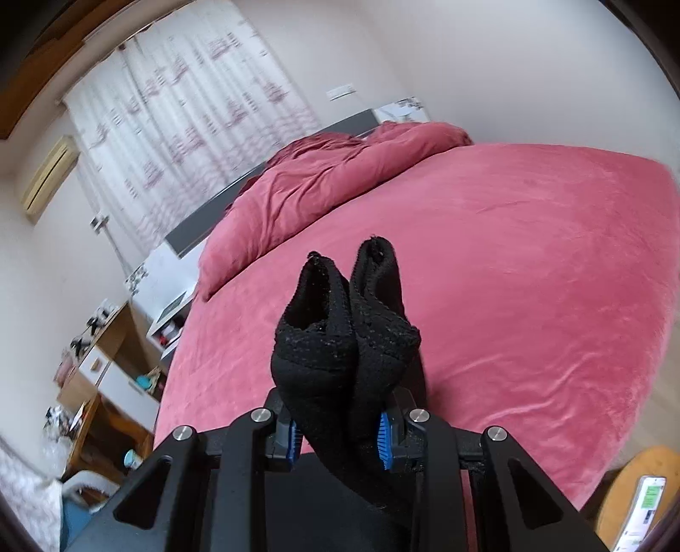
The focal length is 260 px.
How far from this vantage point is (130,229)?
153.6 centimetres

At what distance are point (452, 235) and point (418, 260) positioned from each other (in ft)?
0.35

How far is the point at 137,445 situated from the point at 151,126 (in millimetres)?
2186

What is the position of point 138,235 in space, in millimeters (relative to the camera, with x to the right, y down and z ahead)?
(-1556, -486, 1582)

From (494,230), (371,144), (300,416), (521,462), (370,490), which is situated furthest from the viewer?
(371,144)

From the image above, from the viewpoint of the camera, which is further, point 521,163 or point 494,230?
point 521,163

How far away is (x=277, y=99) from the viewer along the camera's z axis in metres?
1.53

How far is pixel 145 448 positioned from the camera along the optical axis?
1047mm

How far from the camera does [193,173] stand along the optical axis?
1.56 m

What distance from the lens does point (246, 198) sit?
4.080ft

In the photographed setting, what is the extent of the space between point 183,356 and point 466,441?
3.155 feet

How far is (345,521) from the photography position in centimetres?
21.3

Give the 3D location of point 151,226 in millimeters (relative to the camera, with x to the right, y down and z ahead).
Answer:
(-1419, -548, 1595)

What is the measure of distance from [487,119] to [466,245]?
1.67 m

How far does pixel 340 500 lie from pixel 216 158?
2040 millimetres

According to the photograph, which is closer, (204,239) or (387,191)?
(387,191)

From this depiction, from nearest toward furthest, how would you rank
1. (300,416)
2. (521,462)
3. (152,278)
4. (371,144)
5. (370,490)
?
(521,462) < (300,416) < (370,490) < (371,144) < (152,278)

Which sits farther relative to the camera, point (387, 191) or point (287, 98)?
point (287, 98)

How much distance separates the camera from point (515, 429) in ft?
0.69

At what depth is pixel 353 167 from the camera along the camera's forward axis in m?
1.14

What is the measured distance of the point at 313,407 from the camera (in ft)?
0.26

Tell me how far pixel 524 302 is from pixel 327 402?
37.4 cm

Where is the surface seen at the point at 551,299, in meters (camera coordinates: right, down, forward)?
(0.319, 0.004, 0.294)
